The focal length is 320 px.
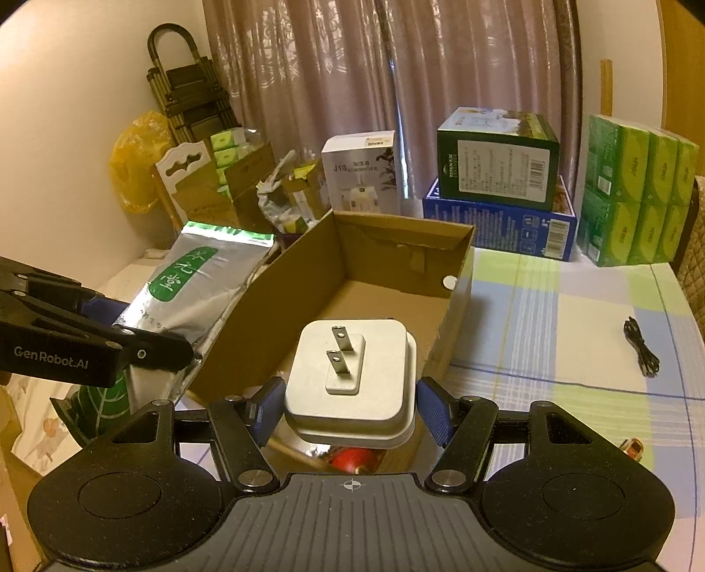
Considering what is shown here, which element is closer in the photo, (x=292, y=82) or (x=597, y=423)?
(x=597, y=423)

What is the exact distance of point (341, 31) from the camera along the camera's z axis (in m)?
1.161

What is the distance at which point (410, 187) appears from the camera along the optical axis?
1617mm

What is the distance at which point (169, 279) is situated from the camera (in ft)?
0.595

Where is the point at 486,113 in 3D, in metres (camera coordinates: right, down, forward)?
(0.276, -0.391, 0.552)

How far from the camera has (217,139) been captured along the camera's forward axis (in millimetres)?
1300

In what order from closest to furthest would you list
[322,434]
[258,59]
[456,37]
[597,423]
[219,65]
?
[322,434]
[597,423]
[456,37]
[258,59]
[219,65]

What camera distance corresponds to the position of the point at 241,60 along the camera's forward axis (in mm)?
1425

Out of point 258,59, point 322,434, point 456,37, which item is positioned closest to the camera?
point 322,434

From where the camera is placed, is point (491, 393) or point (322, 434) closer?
point (322, 434)

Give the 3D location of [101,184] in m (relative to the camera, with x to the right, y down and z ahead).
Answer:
(-1.205, -0.578, 1.174)

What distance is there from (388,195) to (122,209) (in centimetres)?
144.5

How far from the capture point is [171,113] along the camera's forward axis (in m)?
1.324

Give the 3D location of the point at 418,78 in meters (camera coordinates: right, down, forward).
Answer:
(0.305, -1.024, 1.223)

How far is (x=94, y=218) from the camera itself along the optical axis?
46.92 inches

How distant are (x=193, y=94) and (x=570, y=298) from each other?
6.454 ft

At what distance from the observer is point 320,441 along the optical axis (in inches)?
5.12

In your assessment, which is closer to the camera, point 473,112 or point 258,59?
point 473,112

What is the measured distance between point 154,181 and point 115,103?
55.2cm

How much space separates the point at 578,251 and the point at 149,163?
5.161 ft

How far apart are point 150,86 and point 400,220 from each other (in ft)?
5.676

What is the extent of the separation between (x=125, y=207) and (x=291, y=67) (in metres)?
1.096

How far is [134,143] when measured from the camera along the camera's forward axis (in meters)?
1.117
